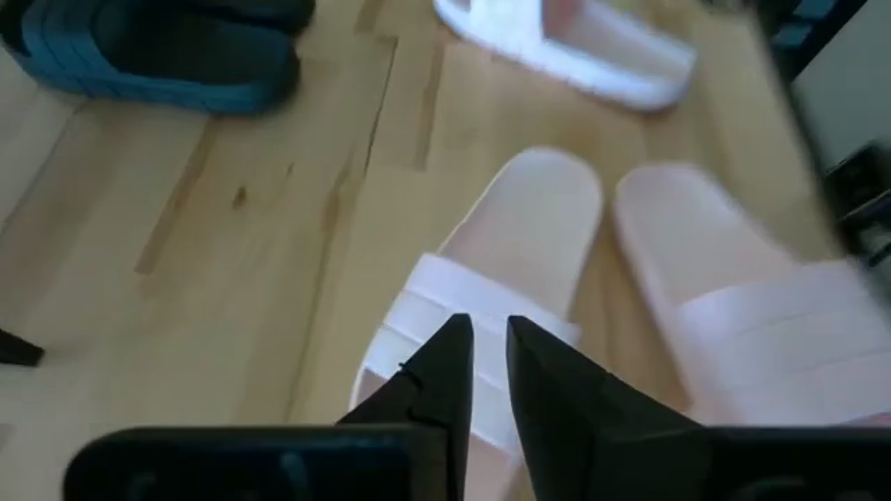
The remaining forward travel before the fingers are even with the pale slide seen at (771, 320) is 3.8 inches.
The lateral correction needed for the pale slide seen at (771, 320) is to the right.
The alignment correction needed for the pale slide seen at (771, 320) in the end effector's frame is 5.8 inches right and 1.9 inches down.
